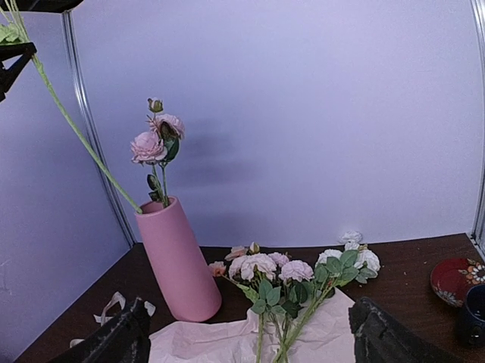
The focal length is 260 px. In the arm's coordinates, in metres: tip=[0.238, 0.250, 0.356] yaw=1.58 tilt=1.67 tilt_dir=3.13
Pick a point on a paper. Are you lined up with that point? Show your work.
Paper: at (326, 340)
Spot straight below the gripper: below the picture
Offset right in the picture ≈ 0.065 m
Offset up in the picture ≈ 0.207 m
Picture right, in the arm's axes = (cos(yaw), sin(yaw)) = (cos(1.58), sin(1.58)) = (-0.009, 1.000)
Picture up, in the arm's axes = (-sin(yaw), cos(yaw)) = (-1.000, -0.009)
Move = offset right × picture right + offset up × picture up = 0.065 × (-0.009, 1.000) + 0.207 × (-1.000, -0.009) = (-0.208, 0.063) m
New position = tip + move = (0.238, 0.250) + (-0.208, 0.063) = (0.030, 0.313) m
Length of the move = √((-0.208)² + 0.063²) = 0.217 m
Lined up (within 0.02 m)? 0.217 ≥ 0.02, so no
